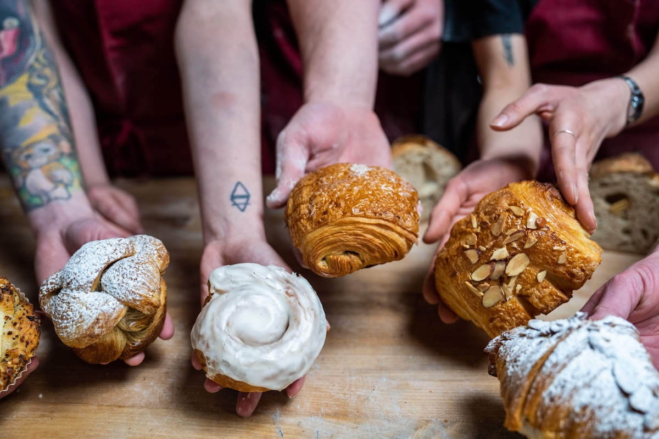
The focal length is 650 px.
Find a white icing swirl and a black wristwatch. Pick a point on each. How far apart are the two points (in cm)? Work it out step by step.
White icing swirl: at (259, 325), depth ≈ 48.4 cm
Black wristwatch: at (633, 100), depth ≈ 67.6 cm
Gap in the image plane ≈ 42.2 cm
Depth gap = 67.6 - 48.4 = 19.2 cm
Distance = √(gap in the image plane² + depth gap²) = √(42.2² + 19.2²) = 46.4 cm
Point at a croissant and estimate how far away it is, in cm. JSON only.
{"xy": [514, 257], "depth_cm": 52.7}
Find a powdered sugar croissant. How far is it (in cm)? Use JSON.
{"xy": [351, 218], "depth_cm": 53.0}
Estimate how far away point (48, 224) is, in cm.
64.7
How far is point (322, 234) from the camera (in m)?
0.539
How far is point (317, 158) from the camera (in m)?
0.666
